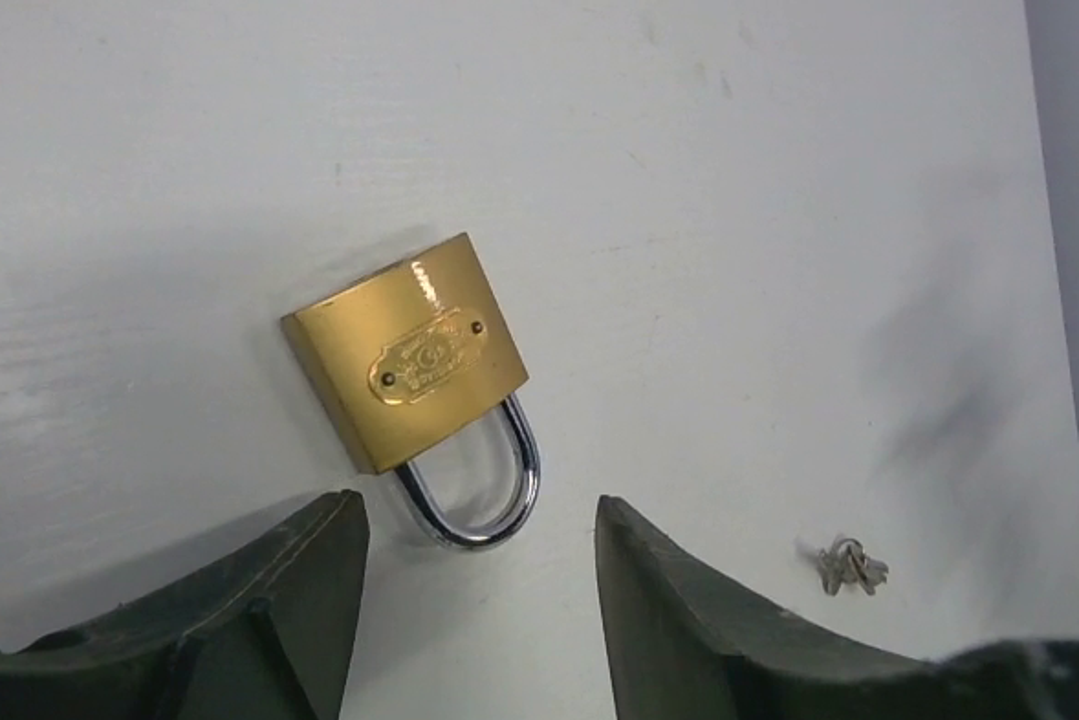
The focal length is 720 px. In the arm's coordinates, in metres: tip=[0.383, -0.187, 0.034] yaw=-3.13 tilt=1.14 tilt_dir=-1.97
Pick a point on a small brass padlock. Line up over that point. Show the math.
Small brass padlock: at (409, 356)
Spot straight below the gripper: (411, 504)
Offset right in the picture ≈ -0.009 m
Offset up in the picture ≈ 0.033 m
Picture right, in the arm's axes = (cos(yaw), sin(yaw)) = (cos(-3.13), sin(-3.13)) = (-1.000, -0.012)
Picture up, in the arm's axes = (-sin(yaw), cos(yaw)) = (0.012, -1.000)
Move = offset right × picture right + offset up × picture up = -0.009 × (-1.000, -0.012) + 0.033 × (0.012, -1.000) = (0.009, -0.033) m
Goal = tip + move = (0.383, -0.187) + (0.009, -0.033) = (0.392, -0.220) m
Length of the move = √(0.009² + (-0.033)²) = 0.034 m
Lined up already (within 0.02 m)? 0.034 ≥ 0.02, so no
